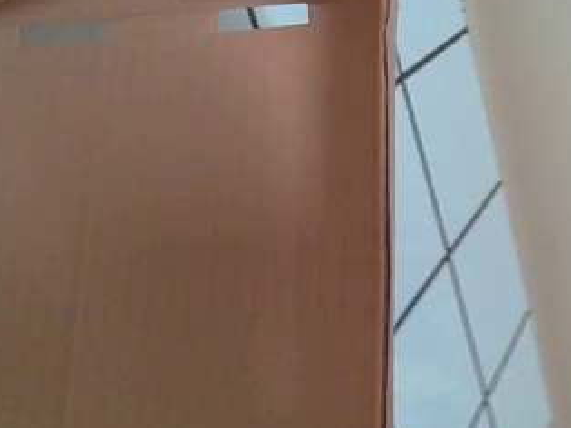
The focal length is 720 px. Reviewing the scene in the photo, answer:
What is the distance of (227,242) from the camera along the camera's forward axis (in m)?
0.158

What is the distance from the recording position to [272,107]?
0.525 feet

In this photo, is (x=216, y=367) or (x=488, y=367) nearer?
(x=216, y=367)

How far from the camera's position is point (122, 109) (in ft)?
0.564

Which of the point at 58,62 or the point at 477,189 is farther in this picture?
the point at 477,189

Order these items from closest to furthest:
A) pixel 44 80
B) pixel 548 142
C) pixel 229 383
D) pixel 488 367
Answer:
1. pixel 229 383
2. pixel 44 80
3. pixel 488 367
4. pixel 548 142

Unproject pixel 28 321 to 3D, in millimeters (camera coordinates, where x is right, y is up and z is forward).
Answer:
(-57, -24, 166)

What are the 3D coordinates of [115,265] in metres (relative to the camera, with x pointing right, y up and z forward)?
(-0.038, -0.012, 0.164)

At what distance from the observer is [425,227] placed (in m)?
0.367

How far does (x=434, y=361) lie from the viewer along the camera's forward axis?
365mm

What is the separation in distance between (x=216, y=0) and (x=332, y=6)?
25 millimetres

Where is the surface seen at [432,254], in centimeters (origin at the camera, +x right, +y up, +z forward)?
(7.7, -2.1, 37.0)

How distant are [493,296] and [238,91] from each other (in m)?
0.319

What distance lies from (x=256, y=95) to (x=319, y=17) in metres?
0.022

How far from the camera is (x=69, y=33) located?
177 millimetres

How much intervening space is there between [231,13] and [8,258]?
75 mm

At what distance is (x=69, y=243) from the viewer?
0.168 m

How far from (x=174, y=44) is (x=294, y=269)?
0.059 meters

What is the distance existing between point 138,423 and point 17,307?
3.9 cm

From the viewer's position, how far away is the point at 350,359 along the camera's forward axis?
0.137 metres

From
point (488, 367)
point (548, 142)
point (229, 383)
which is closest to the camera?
point (229, 383)

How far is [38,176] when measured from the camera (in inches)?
6.81

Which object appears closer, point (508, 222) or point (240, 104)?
point (240, 104)
